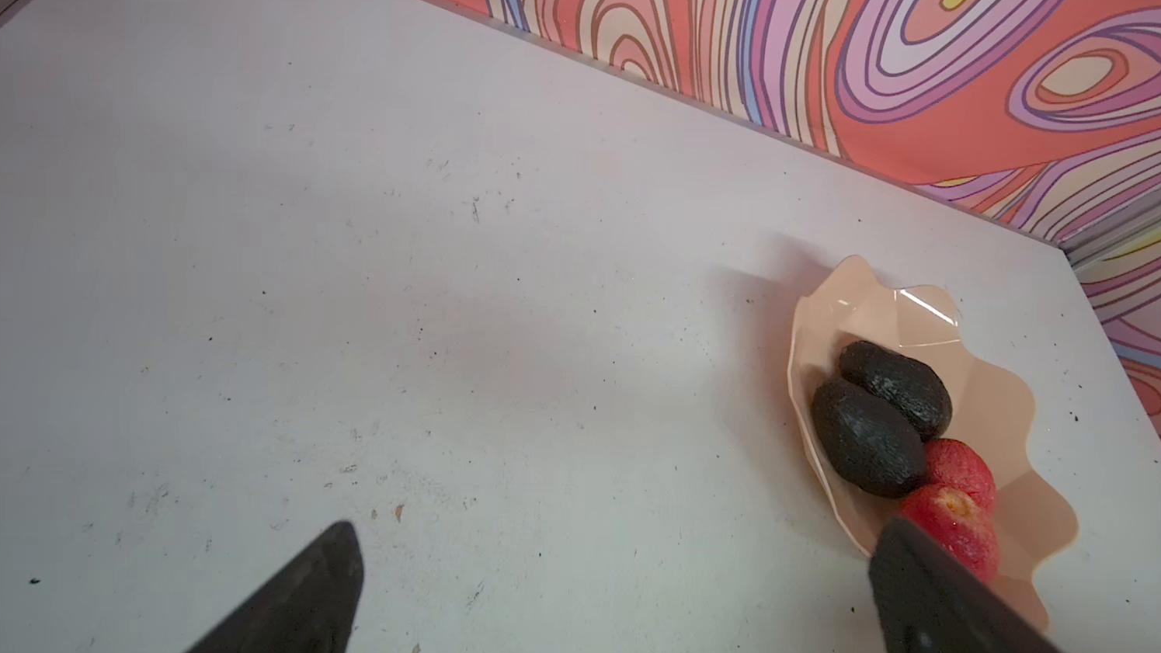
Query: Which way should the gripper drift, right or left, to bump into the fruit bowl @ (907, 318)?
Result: right
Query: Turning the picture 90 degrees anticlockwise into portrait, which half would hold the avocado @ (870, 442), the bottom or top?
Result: top
